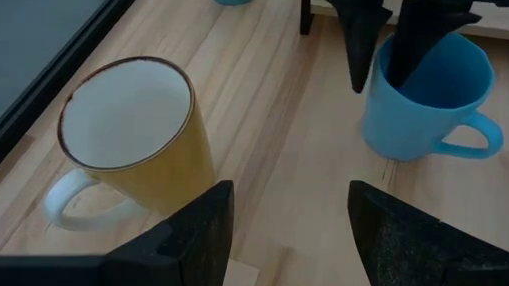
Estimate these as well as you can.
In the photo, the yellow mug near (135, 139) is found to the left of the gripper.
To be level with the yellow mug near (135, 139), the gripper must still advance 0.099 m.
